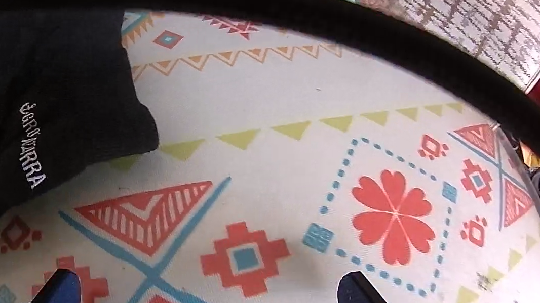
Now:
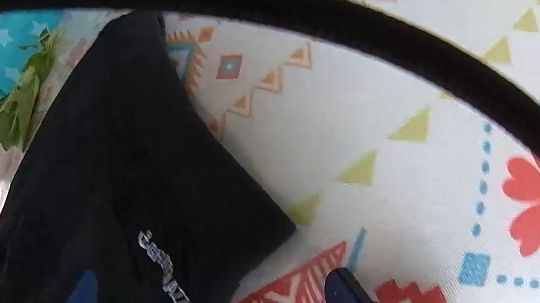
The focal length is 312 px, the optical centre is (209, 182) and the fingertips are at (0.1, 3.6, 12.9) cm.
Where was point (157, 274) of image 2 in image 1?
[19, 139]
